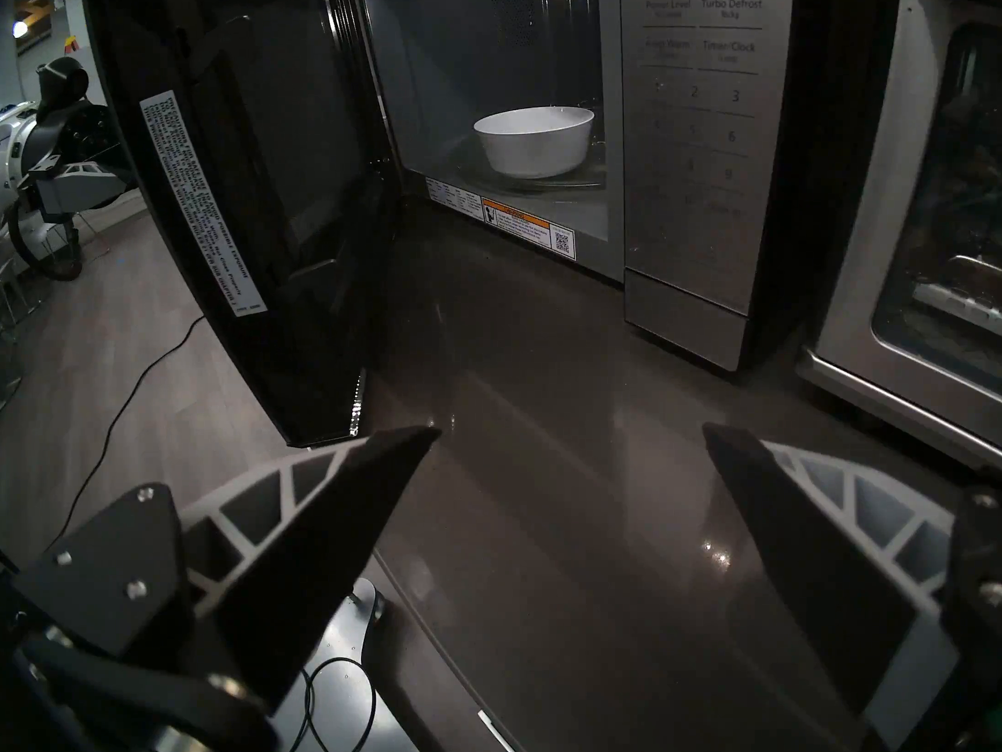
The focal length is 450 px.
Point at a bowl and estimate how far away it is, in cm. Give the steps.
Position in the image: (533, 139)
Edge pixels: (482, 147), (590, 138)
Size in pixels = √((590 − 482)² + (147 − 138)²) = 108 px
Real size ≈ 10.1 cm
Depth = focal length × real size / size in pixels = 450 × 10.1 / 108 = 42.1 cm
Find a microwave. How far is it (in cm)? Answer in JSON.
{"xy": [682, 60], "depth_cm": 19.2}
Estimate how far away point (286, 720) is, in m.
0.67
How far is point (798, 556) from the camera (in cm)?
7.6
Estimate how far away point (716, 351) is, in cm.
25.9
